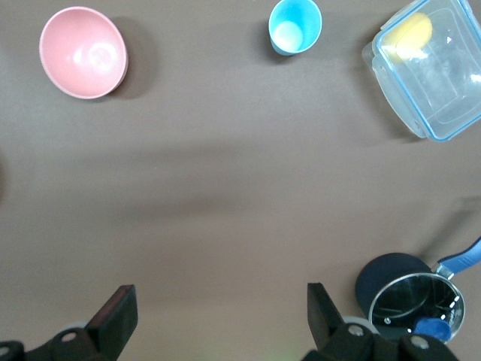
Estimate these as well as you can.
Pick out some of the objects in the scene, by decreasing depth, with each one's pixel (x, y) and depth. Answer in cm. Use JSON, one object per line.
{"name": "pink bowl", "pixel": [83, 53], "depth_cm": 49.8}
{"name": "blue plastic object", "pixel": [439, 329], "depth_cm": 48.5}
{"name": "blue cup", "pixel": [294, 26], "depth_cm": 48.4}
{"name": "clear plastic container", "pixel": [425, 60], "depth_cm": 45.6}
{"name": "yellow lemon", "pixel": [405, 41], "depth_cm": 44.8}

